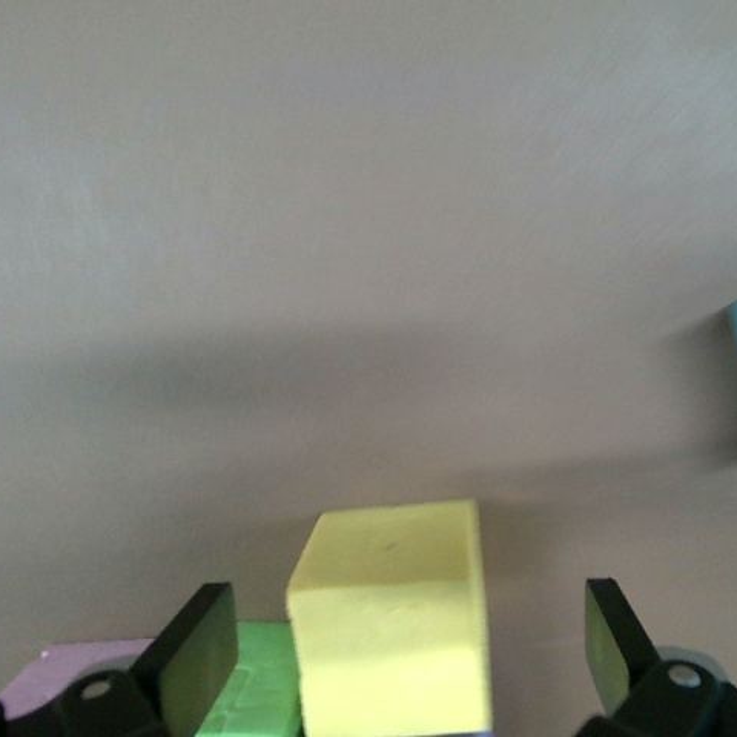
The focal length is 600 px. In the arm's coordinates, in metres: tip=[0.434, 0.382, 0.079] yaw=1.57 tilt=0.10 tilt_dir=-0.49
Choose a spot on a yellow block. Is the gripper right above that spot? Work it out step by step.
Yellow block: at (384, 598)
Where the gripper would land: (432, 476)
Gap right in the image ≈ -0.011 m
Gap up in the image ≈ -0.014 m
Image right, in the arm's axes = (cos(yaw), sin(yaw)) = (cos(1.57), sin(1.57)) = (0.001, 1.000)
Image up, in the arm's axes = (-sin(yaw), cos(yaw)) = (-1.000, 0.001)
Move = gap right × image right + gap up × image up = -0.011 × (0.001, 1.000) + (-0.014) × (-1.000, 0.001) = (0.014, -0.011) m
New position = tip + move = (0.434, 0.382) + (0.014, -0.011) = (0.448, 0.371) m
Distance to move = √(0.014² + (-0.011)²) = 0.018 m
Lined up (within 0.02 m)? 0.018 < 0.02, so yes
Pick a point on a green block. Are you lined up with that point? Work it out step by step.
Green block: at (255, 705)
Where the gripper would land: (432, 476)
Gap right in the image ≈ -0.061 m
Gap up in the image ≈ -0.067 m
Image right, in the arm's axes = (cos(yaw), sin(yaw)) = (cos(1.57), sin(1.57)) = (0.001, 1.000)
Image up, in the arm's axes = (-sin(yaw), cos(yaw)) = (-1.000, 0.001)
Move = gap right × image right + gap up × image up = -0.061 × (0.001, 1.000) + (-0.067) × (-1.000, 0.001) = (0.067, -0.061) m
New position = tip + move = (0.434, 0.382) + (0.067, -0.061) = (0.501, 0.321) m
Distance to move = √(0.067² + (-0.061)²) = 0.091 m
Lined up (within 0.02 m)? 0.091 ≥ 0.02, so no
